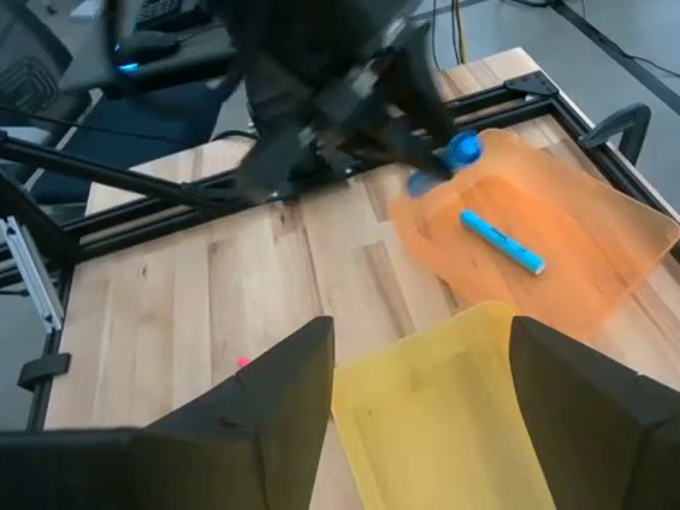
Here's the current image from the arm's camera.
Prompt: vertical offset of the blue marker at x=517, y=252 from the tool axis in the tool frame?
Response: 12.1 cm down

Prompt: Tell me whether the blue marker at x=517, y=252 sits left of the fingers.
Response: no

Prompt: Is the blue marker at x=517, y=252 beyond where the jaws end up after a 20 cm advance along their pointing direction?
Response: yes

